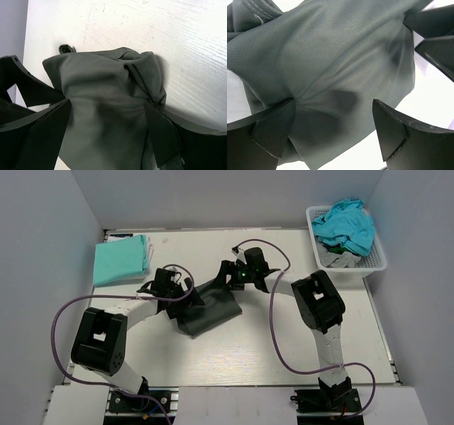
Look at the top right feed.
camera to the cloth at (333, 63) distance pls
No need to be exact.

around 14 cm

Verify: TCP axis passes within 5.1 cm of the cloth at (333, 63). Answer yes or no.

yes

